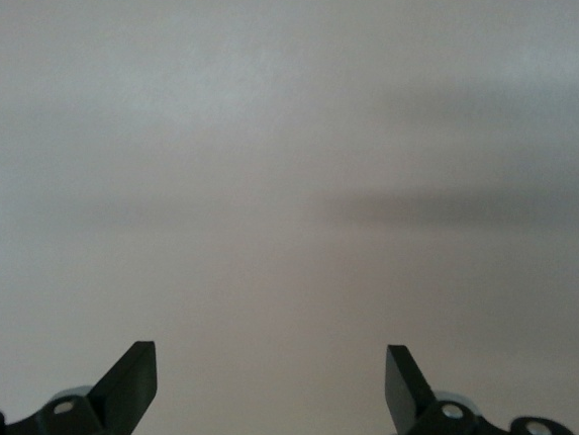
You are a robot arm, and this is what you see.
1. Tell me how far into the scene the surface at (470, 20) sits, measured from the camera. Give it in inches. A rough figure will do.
Approx. 13 in.
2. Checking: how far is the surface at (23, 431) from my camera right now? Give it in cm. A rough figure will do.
Approx. 11 cm.
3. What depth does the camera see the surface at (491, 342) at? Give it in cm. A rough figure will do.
Approx. 43 cm.
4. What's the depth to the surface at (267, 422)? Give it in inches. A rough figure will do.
Approx. 20 in.
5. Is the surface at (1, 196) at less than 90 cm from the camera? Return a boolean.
True
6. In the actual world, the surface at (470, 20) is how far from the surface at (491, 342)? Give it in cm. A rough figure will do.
Approx. 33 cm.
